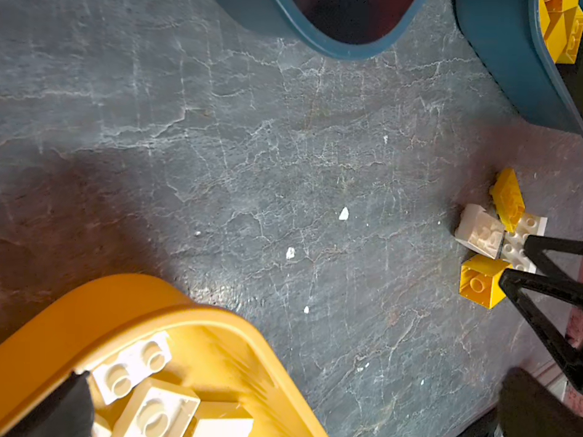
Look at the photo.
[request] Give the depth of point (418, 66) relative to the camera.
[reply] The camera is 0.29 meters from point (418, 66).
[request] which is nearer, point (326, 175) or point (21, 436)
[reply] The nearer one is point (21, 436).
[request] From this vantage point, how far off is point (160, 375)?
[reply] I'd say 0.21 meters.
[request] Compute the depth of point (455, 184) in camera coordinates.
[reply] Looks like 0.37 meters.
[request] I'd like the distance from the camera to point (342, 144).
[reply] That's 0.26 meters.
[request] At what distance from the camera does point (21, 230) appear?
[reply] It's roughly 0.16 meters from the lens.
